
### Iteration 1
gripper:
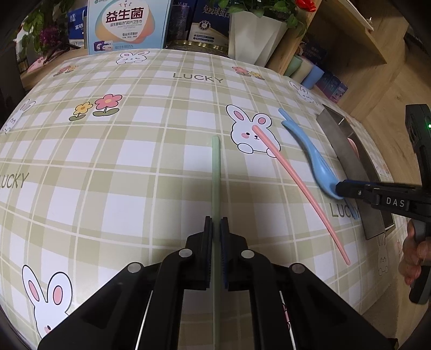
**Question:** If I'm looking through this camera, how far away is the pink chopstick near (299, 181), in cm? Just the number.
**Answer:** 18.1

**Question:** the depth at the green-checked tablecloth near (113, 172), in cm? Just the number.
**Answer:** 13.2

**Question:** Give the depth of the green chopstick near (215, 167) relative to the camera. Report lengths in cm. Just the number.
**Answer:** 16.3


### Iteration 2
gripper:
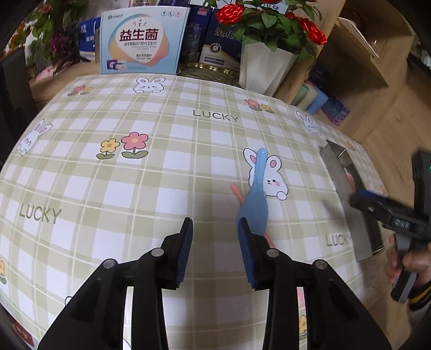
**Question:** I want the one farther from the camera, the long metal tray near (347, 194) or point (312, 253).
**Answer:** long metal tray near (347, 194)

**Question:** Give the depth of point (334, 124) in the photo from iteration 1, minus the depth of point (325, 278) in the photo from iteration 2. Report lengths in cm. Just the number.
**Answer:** 19.5

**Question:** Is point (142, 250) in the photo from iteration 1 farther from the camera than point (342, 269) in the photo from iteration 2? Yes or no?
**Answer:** No.

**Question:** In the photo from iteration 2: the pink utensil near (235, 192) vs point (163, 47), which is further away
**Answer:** point (163, 47)

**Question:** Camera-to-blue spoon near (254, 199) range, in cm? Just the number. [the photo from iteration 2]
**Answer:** 20.9

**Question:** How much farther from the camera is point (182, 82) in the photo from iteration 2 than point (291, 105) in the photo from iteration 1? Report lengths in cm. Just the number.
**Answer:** 6.7

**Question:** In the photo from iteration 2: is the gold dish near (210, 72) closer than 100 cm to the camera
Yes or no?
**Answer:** Yes.

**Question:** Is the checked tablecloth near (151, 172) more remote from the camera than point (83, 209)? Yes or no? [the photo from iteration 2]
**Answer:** Yes.

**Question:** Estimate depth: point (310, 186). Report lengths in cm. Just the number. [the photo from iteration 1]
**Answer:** 18.6

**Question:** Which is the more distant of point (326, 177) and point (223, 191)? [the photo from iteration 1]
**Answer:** point (326, 177)

